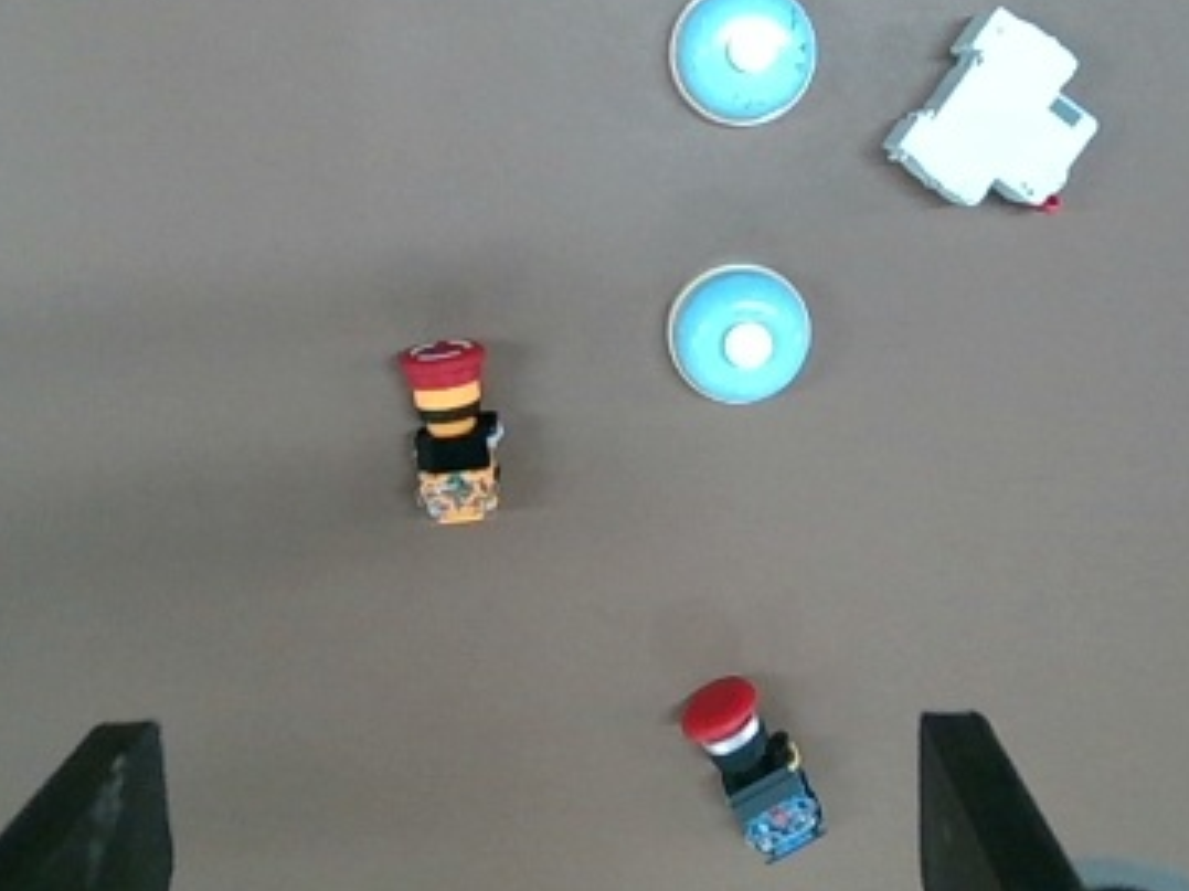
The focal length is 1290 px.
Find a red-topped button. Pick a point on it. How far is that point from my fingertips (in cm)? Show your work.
Where the fingertips would meet: at (542, 740), depth ≈ 16.4 cm
Red-topped button: at (726, 707), depth ≈ 58.4 cm
Forward = object depth − fingertip depth = 58.4 − 16.4 = 42.0 cm
Right of the fingertips ≈ 5.7 cm
Down from the fingertips ≈ 13.8 cm
Total distance = √(forward² + right² + down²) = √(42.0² + 5.7² + 13.8²) = 44.6 cm
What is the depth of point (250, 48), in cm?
56.7
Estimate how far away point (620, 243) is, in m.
0.582
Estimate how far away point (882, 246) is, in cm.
58.6
